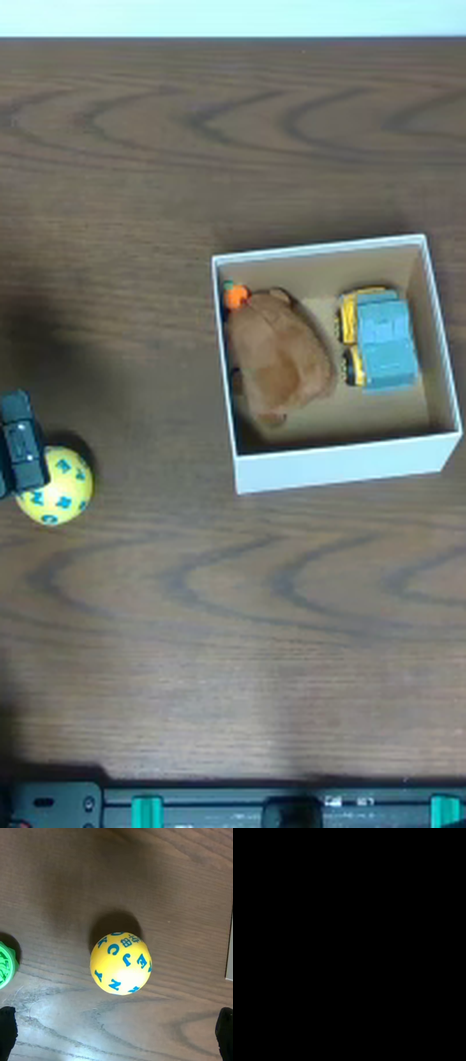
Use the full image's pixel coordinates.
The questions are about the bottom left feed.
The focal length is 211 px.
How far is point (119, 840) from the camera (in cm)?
25.0
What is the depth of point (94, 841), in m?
0.244
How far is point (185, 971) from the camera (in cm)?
27.8
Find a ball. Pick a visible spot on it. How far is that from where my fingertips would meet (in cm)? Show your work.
Where the fingertips would meet: pixel (111, 1019), depth ≈ 9.5 cm
Ball: pixel (120, 963), depth ≈ 19.6 cm
Ahead = object depth - fingertip depth = 19.6 - 9.5 = 10.1 cm
Right of the fingertips ≈ 0.7 cm
Down from the fingertips ≈ -1.6 cm
Distance = √(ahead² + right² + down²) = √(10.1² + 0.7² + (-1.6)²) = 10.2 cm
